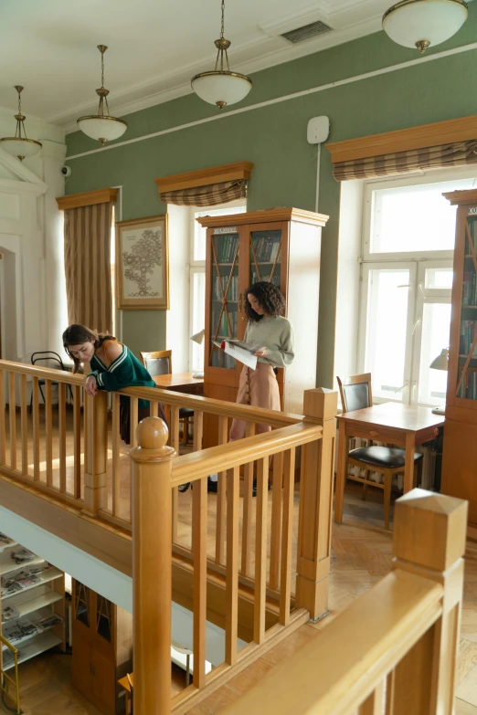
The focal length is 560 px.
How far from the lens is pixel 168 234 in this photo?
19.5 ft

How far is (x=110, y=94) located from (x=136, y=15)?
1733mm

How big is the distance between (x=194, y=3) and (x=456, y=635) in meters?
4.44

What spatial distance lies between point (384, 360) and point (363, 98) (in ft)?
6.86

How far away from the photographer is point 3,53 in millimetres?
5066

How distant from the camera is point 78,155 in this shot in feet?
22.8

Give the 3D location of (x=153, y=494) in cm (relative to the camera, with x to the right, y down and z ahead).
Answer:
(-22, 36, 148)

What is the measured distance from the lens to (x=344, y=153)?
14.3 ft

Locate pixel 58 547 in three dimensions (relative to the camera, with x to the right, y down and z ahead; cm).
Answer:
(-111, 116, 342)

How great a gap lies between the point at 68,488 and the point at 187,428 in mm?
1890

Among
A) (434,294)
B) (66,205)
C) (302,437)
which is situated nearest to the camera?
(302,437)

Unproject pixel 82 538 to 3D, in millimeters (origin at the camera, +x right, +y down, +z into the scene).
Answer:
(-899, 1044, 3217)

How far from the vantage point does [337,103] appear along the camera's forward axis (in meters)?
4.44

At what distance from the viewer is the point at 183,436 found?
230 inches

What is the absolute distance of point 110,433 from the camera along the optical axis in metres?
6.43

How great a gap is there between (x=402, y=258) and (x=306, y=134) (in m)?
1.30

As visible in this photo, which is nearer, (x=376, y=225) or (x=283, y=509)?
(x=283, y=509)

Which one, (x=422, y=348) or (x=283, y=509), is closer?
(x=283, y=509)

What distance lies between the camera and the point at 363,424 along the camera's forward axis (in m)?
3.66

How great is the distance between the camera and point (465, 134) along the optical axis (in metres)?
3.75

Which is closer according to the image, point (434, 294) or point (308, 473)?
point (308, 473)

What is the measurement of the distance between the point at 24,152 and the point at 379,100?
135 inches

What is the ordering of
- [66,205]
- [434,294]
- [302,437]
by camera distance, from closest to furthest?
[302,437] → [434,294] → [66,205]
